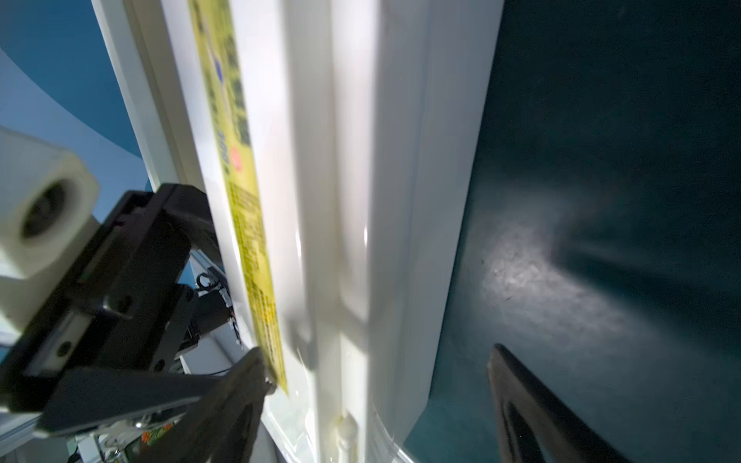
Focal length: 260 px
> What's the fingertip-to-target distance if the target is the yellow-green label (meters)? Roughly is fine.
0.07 metres.
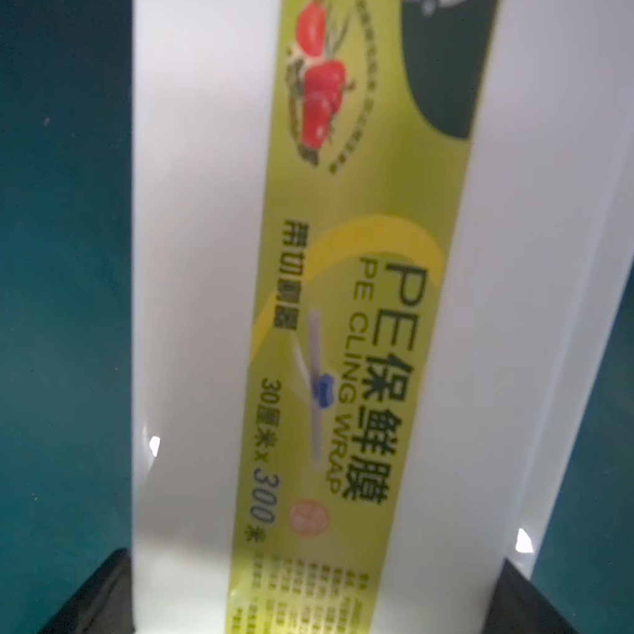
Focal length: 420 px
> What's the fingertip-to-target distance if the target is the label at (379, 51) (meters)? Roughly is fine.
0.10 metres.
